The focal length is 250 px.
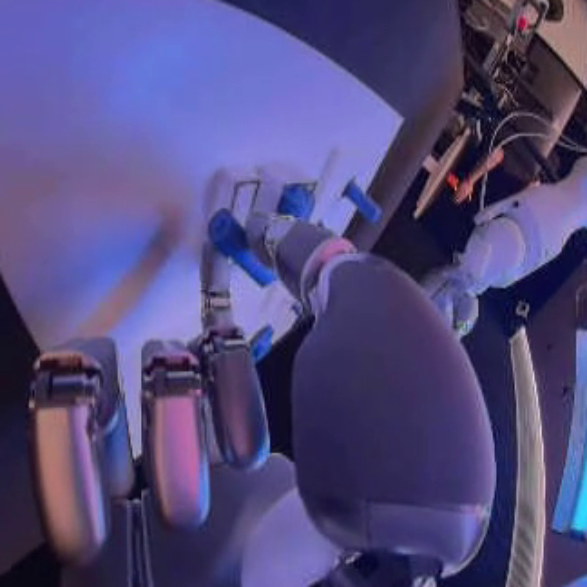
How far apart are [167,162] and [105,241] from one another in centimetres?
4.1

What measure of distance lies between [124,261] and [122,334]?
0.047 metres

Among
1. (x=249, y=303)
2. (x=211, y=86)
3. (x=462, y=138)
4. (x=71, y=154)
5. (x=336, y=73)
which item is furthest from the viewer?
(x=462, y=138)

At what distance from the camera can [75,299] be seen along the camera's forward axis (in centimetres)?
8.8

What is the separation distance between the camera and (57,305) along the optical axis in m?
0.080

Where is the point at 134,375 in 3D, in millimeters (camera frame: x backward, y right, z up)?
(-162, -124, -51)

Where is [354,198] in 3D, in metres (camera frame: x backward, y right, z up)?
(-0.253, 0.066, 0.081)

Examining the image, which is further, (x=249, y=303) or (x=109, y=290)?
(x=249, y=303)

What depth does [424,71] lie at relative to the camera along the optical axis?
24.8 centimetres

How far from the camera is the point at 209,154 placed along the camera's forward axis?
11.1 centimetres

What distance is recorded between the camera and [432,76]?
0.277 metres

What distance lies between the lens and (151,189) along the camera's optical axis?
9.6cm

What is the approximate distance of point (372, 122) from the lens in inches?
8.78

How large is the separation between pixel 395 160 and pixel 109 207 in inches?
16.30

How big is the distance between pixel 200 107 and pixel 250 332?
0.854 feet

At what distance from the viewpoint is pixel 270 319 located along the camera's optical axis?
362 mm

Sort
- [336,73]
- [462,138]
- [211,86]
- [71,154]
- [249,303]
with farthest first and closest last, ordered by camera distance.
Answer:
[462,138], [249,303], [336,73], [211,86], [71,154]

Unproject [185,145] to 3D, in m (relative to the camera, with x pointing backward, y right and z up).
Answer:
(-0.098, -0.048, 0.055)

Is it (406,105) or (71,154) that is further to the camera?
(406,105)

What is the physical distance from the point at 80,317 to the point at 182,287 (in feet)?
0.227

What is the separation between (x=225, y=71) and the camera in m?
0.090

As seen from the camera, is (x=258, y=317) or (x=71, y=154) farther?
(x=258, y=317)
